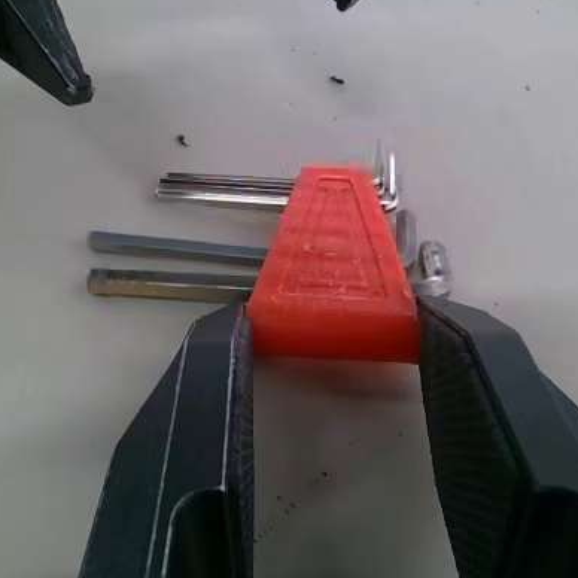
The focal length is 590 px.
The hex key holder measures 2 cm across.
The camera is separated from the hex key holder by 10 cm.
